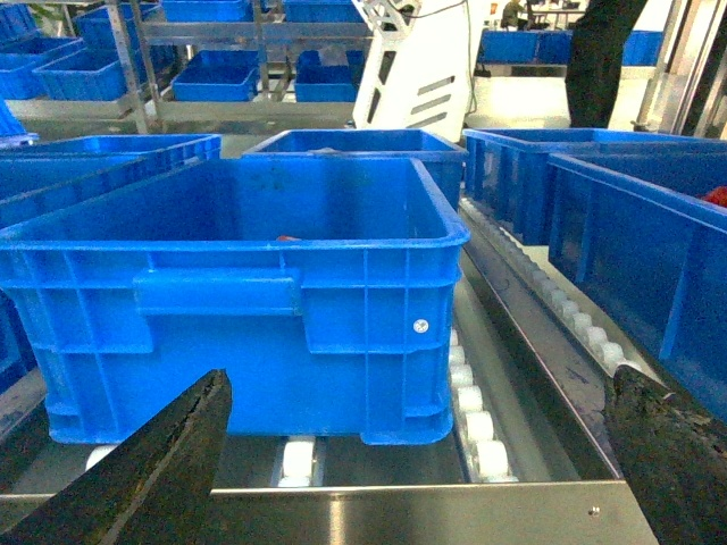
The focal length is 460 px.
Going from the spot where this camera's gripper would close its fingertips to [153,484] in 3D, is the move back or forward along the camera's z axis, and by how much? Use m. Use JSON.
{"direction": "back", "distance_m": 0.033}

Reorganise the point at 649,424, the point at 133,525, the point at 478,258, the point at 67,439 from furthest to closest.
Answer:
1. the point at 478,258
2. the point at 67,439
3. the point at 649,424
4. the point at 133,525

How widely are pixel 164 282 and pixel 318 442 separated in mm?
177

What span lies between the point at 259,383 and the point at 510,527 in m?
0.195

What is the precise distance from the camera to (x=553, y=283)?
2.184 feet

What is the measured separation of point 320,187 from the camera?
687mm

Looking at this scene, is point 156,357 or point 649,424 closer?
point 649,424

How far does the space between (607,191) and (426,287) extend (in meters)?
0.364

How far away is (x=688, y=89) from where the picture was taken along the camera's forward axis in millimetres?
942

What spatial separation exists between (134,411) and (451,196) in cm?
55.5

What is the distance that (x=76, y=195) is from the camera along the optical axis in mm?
514

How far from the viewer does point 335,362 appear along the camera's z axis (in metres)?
0.318

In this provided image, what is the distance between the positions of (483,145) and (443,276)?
774 mm

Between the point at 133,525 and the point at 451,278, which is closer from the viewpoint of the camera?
the point at 133,525

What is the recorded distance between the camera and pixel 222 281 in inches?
10.90

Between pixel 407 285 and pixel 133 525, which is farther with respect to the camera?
pixel 407 285

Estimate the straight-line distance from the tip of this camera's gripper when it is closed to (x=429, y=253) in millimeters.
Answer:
190

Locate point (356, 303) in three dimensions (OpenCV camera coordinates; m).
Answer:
(-0.009, 0.014, 0.297)

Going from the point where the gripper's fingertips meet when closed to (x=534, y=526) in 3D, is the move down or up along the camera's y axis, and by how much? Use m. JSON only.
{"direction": "down", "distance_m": 0.138}

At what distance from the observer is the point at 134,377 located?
0.325 meters

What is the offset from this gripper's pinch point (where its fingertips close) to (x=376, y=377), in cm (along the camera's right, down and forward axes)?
(-0.5, 4.5, 22.1)

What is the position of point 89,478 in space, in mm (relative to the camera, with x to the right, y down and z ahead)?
(-44, 31, 72)

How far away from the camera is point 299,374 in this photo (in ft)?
1.058

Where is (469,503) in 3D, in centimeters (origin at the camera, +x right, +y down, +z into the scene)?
(6.3, 14.1, 28.8)

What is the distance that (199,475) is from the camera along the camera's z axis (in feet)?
0.254

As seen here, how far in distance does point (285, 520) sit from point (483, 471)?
0.142 metres

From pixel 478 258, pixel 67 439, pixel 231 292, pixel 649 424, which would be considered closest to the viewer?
pixel 649 424
